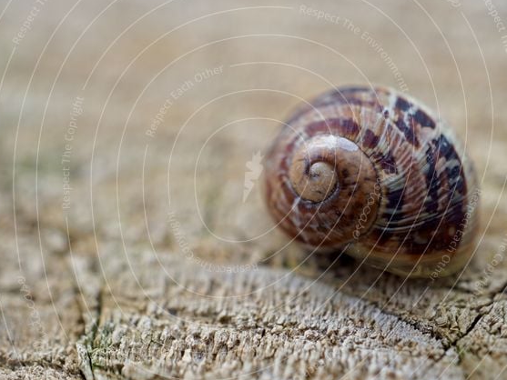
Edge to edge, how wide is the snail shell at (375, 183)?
2.9 cm or so.

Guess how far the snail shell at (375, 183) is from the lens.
Somewhere near 10.8 cm.

